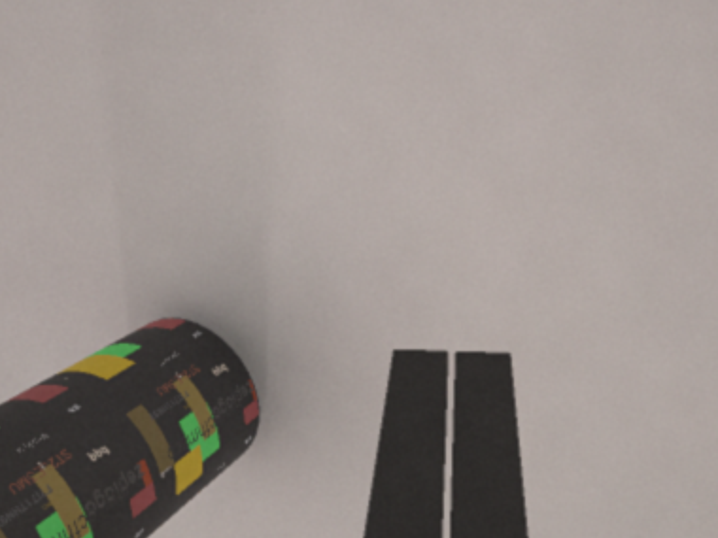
Prompt: Between the spot at <231, 57> and the spot at <645, 284>, what's closest to the camera?
Response: spot at <645, 284>

Prompt: Between the can seen at <57, 474> and the spot at <108, 23>, what's closest to the camera?
Response: can seen at <57, 474>

Prompt: Estimate depth: the spot at <579, 408>. (Unit: m) Number only.
Response: 0.268

Prompt: Tell me the distance between the spot at <108, 23> and the can seen at <57, 474>. (Unit: m) Number only.
Response: 0.160

Prompt: Give the 3D distance separating the spot at <288, 168> and the spot at <119, 2>. (Unit: m) Number only.
Response: 0.086

Prompt: Please report the distance between the lens and the spot at <288, 168>. (Unit: m) Number only.
Response: 0.291

Prompt: In this picture, how far from the camera is the spot at <99, 463>? (Unit: m) Number only.
Response: 0.263

Prompt: Is distance camera to the spot at <119, 2> smaller than 0.2 m? (Y/N)
Response: N

